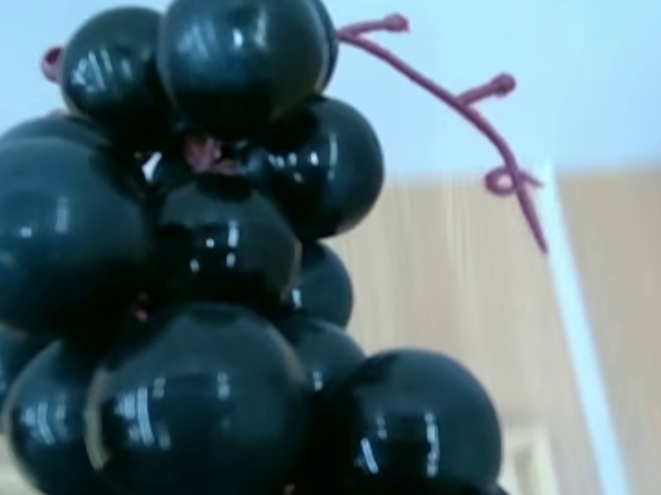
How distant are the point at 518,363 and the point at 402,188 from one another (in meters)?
0.118

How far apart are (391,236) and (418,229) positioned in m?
0.016

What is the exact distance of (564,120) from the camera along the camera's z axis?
366mm

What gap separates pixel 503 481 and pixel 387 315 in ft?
0.331

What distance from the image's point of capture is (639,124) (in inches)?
14.61

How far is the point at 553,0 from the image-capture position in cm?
28.7

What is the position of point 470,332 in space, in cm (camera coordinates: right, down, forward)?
(7.3, 4.4, 36.8)

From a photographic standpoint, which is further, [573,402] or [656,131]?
[656,131]

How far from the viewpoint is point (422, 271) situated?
38.4 centimetres

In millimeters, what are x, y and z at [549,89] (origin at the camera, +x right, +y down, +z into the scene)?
(107, -77, 341)

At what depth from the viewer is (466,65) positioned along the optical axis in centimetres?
32.2

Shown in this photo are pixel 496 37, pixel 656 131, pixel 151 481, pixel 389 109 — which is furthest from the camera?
pixel 656 131

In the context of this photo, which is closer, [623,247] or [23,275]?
[23,275]

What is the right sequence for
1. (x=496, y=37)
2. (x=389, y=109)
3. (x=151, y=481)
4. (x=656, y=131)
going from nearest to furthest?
1. (x=151, y=481)
2. (x=496, y=37)
3. (x=389, y=109)
4. (x=656, y=131)

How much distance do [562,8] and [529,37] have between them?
20 mm

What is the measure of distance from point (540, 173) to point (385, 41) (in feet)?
0.492

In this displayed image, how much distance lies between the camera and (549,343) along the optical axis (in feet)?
1.194

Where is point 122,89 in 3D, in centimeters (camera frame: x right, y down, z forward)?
(-3.1, -2.4, 11.0)

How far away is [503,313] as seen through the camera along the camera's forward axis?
1.220 feet

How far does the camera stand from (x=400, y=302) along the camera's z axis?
1.233 ft

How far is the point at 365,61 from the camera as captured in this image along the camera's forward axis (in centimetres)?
31.6

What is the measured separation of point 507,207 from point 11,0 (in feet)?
0.857

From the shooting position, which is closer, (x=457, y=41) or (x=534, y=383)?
(x=457, y=41)
